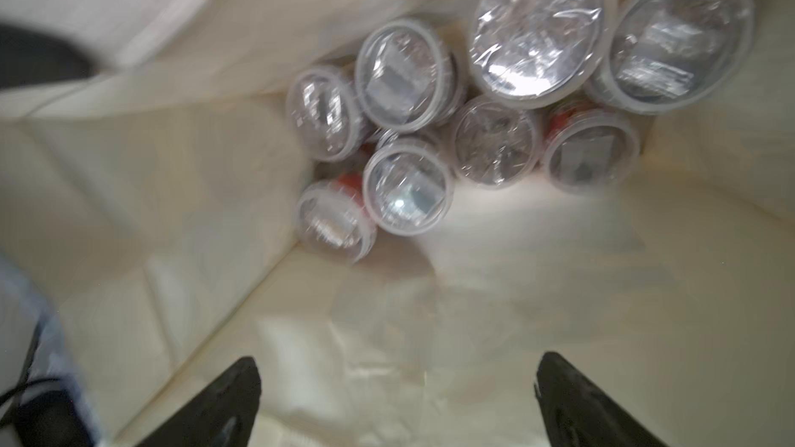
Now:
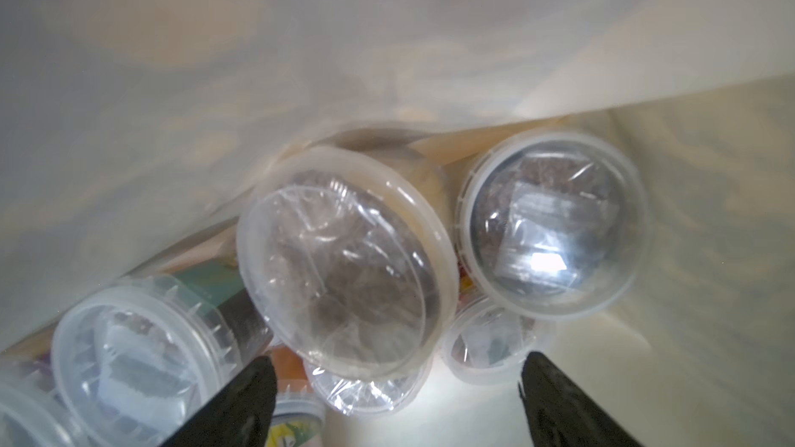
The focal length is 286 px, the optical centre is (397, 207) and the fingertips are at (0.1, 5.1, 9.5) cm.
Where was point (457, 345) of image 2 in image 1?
[555, 155]
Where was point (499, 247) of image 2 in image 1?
[627, 58]
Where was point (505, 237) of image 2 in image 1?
[634, 52]
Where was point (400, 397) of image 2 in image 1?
[502, 179]
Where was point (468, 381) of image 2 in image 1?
[558, 188]
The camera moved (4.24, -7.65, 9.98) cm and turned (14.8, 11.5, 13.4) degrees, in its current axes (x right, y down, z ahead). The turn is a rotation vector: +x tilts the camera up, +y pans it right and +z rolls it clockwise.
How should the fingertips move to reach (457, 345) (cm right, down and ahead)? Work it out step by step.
Match in image 1: (555, 155)
Lens distortion: small, but non-square pixels can throw off triangulation
Depth ≈ 16.5 cm
Right of the camera ≈ 3.4 cm
Down from the camera ≈ 7.4 cm
From the fingertips = (right, down, depth) − fingertips = (3.4, 7.4, 16.5) − (0.1, 5.1, 9.5) = (3.3, 2.3, 7.0) cm
Between the fingers? no
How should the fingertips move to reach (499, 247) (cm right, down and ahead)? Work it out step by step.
Match in image 1: (627, 58)
Lens distortion: small, but non-square pixels can throw off triangulation
Depth ≈ 12.2 cm
Right of the camera = (x − centre x) × depth ÷ focal length = (499 − 397) × 12.2 ÷ 286 = 4.4 cm
Down from the camera = (y − centre y) × depth ÷ focal length = (247 − 207) × 12.2 ÷ 286 = 1.7 cm
From the fingertips = (right, down, depth) − fingertips = (4.4, 1.7, 12.2) − (0.1, 5.1, 9.5) = (4.3, -3.4, 2.7) cm
Between the fingers? no
